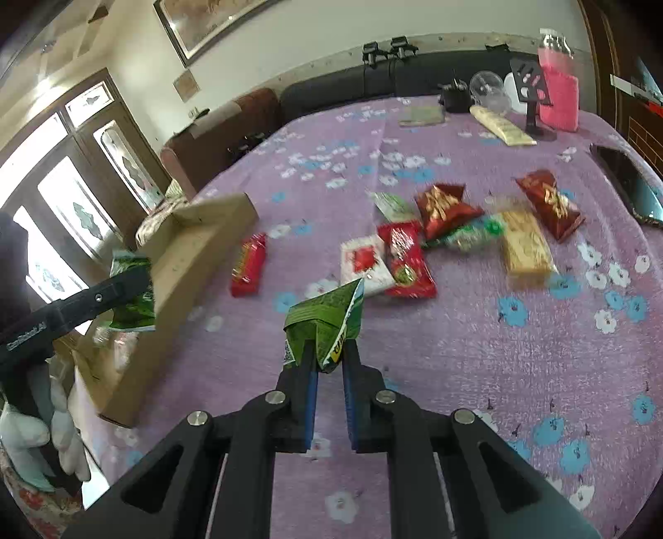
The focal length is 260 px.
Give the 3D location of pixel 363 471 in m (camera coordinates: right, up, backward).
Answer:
(0.017, -0.098, -0.103)

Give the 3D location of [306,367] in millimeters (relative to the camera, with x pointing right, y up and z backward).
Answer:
(-9, -32, -90)

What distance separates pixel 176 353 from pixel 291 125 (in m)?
0.676

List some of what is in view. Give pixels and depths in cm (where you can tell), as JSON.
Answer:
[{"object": "phone", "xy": [630, 183]}, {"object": "pink bottle", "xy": [557, 95]}, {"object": "white-red packet", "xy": [365, 265], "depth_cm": 17.4}, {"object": "box", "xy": [199, 249]}, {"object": "red bar", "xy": [249, 265], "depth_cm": 22.5}, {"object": "purple flowered cloth", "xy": [456, 353], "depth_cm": 12.9}]

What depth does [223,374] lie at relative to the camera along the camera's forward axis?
0.173 meters

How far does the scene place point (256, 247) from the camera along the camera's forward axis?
9.43 inches

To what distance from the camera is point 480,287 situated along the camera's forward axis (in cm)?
14.8

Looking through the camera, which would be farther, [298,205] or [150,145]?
[150,145]

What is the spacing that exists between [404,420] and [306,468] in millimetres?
87

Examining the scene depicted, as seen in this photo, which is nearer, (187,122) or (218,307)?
(218,307)

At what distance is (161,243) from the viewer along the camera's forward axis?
1.204ft

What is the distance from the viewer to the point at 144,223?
2.167 meters

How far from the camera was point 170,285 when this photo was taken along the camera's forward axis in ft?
0.920

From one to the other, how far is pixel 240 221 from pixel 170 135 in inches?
123.07

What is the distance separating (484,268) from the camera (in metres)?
0.156

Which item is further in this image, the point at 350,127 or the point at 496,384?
the point at 350,127

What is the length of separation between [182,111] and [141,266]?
9.477 feet

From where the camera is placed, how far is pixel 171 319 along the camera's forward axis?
0.692 ft
